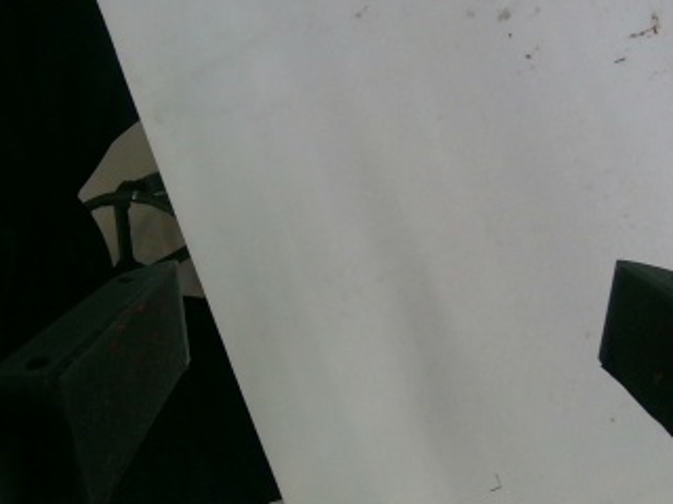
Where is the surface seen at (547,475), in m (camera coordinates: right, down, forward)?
(0.099, 0.105, 0.210)

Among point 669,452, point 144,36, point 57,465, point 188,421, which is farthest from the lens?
point 188,421

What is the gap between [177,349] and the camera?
0.316 ft

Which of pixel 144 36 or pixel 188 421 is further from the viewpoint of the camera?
pixel 188 421

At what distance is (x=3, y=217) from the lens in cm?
36.3

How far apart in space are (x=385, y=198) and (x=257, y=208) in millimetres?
63

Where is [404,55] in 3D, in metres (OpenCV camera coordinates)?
(0.033, -0.094, 0.216)

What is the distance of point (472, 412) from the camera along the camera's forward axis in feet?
0.701

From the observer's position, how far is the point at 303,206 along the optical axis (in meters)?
0.223

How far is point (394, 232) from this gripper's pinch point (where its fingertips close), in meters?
0.108

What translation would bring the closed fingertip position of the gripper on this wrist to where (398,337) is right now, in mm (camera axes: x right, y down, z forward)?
(17, 34, 106)

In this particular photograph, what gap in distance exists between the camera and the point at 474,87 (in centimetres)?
21.2

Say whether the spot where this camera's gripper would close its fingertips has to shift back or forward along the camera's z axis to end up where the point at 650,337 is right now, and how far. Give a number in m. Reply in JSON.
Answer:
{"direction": "back", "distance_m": 0.033}

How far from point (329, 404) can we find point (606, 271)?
0.474 feet

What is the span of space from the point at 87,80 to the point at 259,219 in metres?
0.281

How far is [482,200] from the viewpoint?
212 mm

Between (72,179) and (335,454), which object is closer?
(335,454)

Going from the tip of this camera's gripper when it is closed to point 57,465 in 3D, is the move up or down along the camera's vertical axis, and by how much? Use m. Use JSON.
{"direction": "down", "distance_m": 0.023}

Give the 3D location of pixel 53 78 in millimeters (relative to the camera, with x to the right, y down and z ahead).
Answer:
(-234, -144, 385)

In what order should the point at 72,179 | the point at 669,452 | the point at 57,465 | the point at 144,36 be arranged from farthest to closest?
1. the point at 72,179
2. the point at 144,36
3. the point at 669,452
4. the point at 57,465

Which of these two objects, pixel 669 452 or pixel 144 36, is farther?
pixel 144 36

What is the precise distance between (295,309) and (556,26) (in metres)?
0.181

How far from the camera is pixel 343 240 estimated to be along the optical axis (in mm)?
221

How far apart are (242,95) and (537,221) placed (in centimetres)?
15.4

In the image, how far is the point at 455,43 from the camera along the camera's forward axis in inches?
8.38

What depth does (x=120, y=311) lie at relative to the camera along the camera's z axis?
0.250 feet
